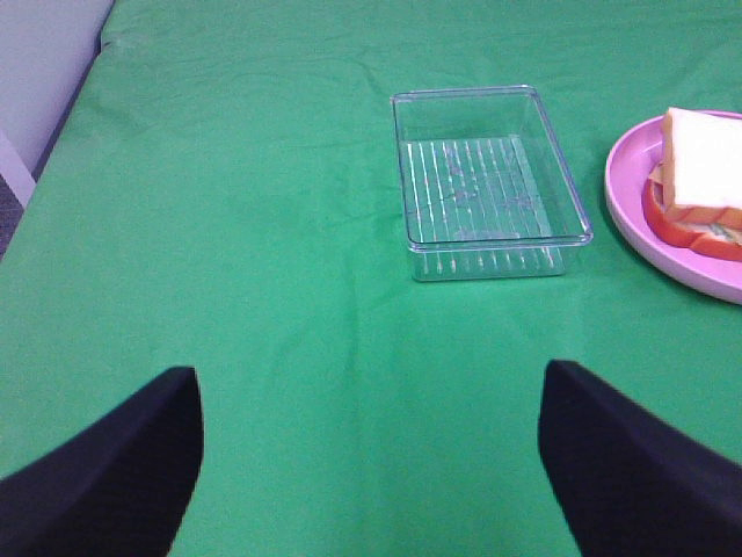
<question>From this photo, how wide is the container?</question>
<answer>The container: about 5.6 in.</answer>
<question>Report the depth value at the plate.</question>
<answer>20.3 in or so.</answer>
